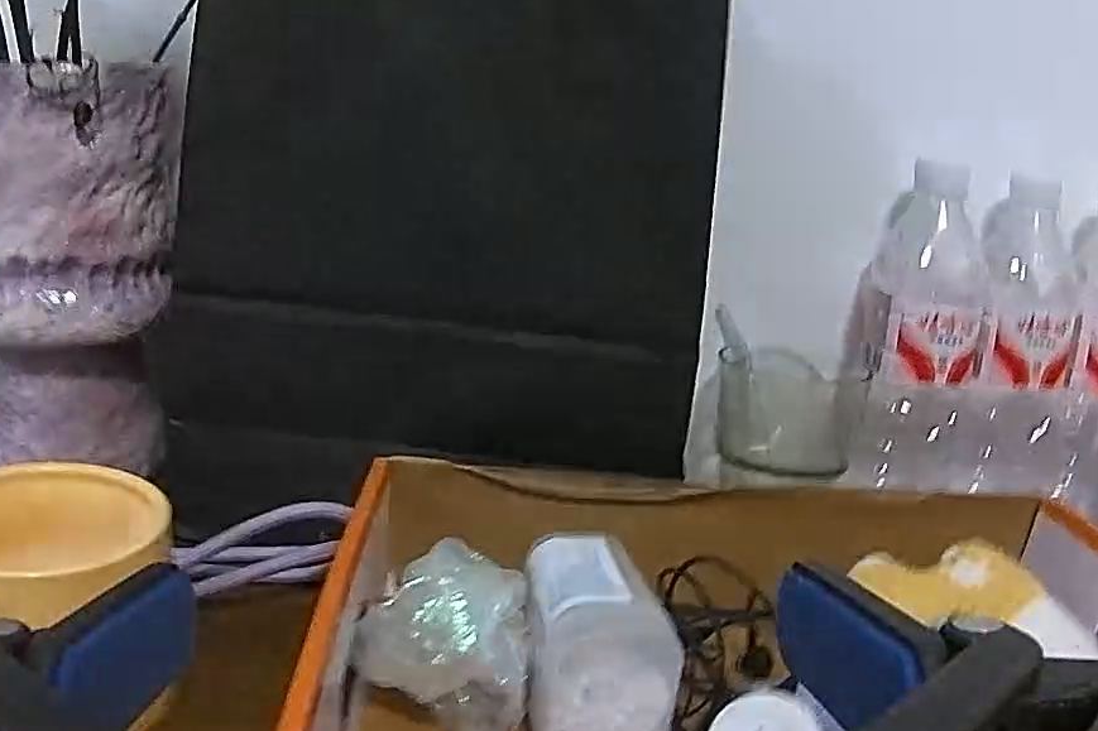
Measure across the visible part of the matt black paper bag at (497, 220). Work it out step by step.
True size: about 25.1 cm
Edges: (177, 205), (710, 230)
Size in pixels = sqrt((710 - 177)^2 + (230 - 205)^2) = 534 px
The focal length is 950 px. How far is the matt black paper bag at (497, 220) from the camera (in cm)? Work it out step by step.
Depth = focal length * true size / size in pixels = 950 * 25.1 / 534 = 44.7 cm
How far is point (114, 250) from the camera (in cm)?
45.6
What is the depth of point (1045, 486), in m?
0.49
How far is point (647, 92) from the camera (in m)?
0.41
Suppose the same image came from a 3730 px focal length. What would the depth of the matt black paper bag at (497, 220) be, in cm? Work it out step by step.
Depth = focal length * true size / size in pixels = 3730 * 25.1 / 534 = 175.3 cm
